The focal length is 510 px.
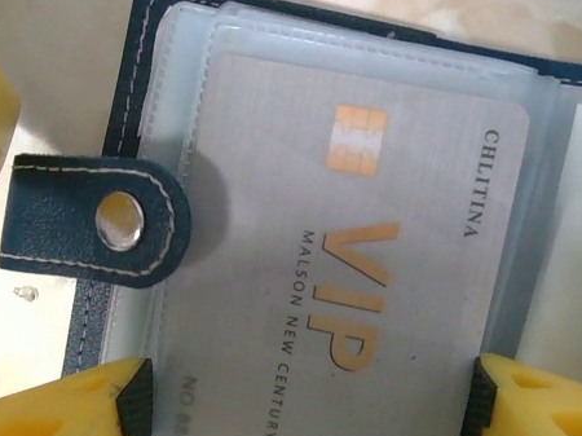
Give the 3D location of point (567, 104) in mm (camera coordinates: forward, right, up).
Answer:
(93, 52, 21)

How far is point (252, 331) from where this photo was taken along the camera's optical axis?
0.089m

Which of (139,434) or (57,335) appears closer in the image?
(139,434)

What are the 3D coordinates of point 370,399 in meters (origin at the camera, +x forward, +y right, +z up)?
(0.089, 0.014, -0.031)

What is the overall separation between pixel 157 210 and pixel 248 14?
3.9 centimetres

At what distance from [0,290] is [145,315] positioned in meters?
0.038

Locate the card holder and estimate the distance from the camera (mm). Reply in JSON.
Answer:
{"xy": [144, 44], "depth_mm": 98}

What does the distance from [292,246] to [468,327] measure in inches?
1.30

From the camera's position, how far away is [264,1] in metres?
0.097

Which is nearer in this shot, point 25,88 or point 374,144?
point 374,144

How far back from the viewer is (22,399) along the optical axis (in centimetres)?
7.6

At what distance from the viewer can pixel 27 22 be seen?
0.104 meters

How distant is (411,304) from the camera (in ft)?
0.284

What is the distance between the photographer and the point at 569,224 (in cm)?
9.5

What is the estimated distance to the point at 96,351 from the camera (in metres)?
0.107

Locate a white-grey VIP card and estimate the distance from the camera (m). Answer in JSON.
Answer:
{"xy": [367, 264], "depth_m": 0.086}

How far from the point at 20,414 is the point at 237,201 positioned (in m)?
0.044

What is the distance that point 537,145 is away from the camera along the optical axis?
3.66 inches

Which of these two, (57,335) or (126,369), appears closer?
(126,369)
